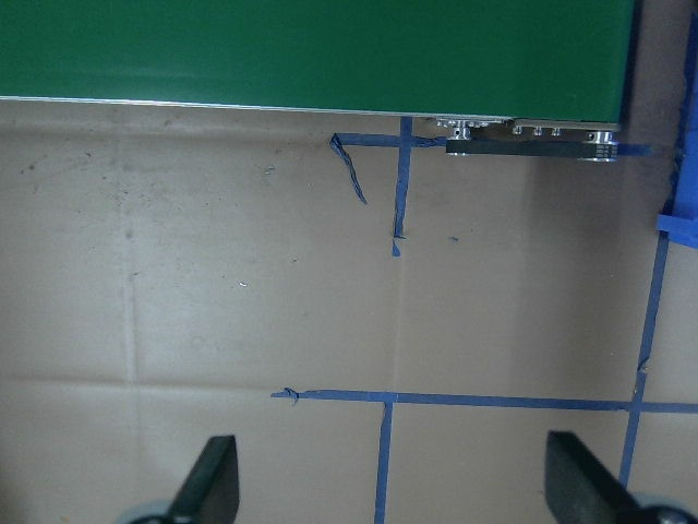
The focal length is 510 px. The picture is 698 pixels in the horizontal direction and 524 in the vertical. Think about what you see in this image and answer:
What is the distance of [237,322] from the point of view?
0.477m

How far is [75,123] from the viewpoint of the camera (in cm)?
44.3

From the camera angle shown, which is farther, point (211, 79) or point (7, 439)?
point (7, 439)

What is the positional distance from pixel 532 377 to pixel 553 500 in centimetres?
36.7

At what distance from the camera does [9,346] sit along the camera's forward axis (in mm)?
483

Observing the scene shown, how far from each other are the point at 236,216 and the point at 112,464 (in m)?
0.283

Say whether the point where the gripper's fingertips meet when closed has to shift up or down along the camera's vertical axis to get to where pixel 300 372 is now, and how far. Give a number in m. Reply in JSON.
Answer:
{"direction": "down", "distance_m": 0.048}

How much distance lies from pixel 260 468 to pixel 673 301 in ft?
1.399

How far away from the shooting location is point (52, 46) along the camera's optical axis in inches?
14.33

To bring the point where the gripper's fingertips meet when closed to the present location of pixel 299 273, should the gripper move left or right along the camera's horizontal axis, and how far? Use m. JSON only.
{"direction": "left", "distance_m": 0.060}

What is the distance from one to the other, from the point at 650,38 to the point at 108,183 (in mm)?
484

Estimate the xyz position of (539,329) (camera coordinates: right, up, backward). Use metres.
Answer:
(0.176, -0.063, -0.475)

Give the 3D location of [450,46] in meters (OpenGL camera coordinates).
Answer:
(0.071, 0.154, -0.361)

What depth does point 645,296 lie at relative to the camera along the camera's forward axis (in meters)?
0.468

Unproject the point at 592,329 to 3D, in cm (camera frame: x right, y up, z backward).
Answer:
(22.6, -6.3, -47.5)

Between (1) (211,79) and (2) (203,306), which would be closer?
(1) (211,79)

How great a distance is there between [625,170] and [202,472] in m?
0.445

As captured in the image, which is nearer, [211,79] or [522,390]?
[211,79]

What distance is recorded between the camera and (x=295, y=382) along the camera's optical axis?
48.8 cm

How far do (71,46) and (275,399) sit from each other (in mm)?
340

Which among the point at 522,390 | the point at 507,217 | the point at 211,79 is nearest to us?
the point at 211,79

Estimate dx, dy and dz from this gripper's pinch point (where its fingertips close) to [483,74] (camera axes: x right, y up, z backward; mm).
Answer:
(83, 192, -204)

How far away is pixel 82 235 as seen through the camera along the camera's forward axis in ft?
1.515

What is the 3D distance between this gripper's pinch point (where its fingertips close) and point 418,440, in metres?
0.362

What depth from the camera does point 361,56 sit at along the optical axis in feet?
1.192

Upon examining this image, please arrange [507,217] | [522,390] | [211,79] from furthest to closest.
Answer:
[522,390] → [507,217] → [211,79]

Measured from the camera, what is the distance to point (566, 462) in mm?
131
